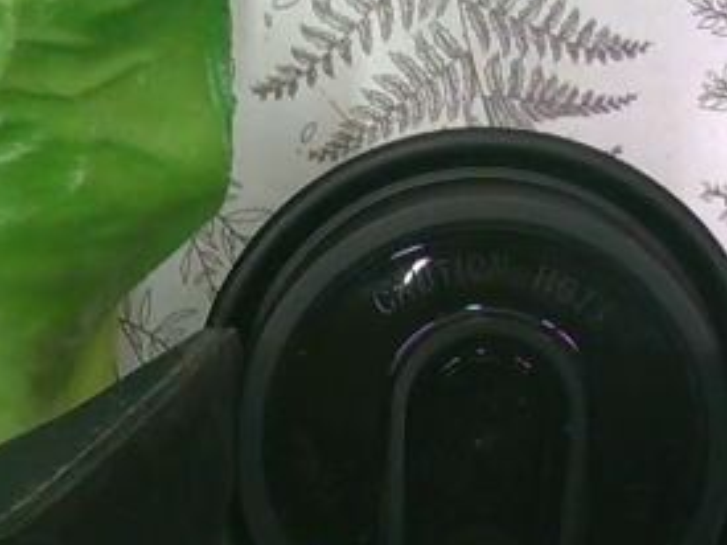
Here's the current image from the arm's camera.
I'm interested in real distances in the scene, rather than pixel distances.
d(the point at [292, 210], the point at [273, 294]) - 12 mm
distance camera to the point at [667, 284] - 138 mm
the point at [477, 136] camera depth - 146 mm
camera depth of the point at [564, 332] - 140 mm
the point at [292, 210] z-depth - 146 mm
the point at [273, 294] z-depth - 145 mm
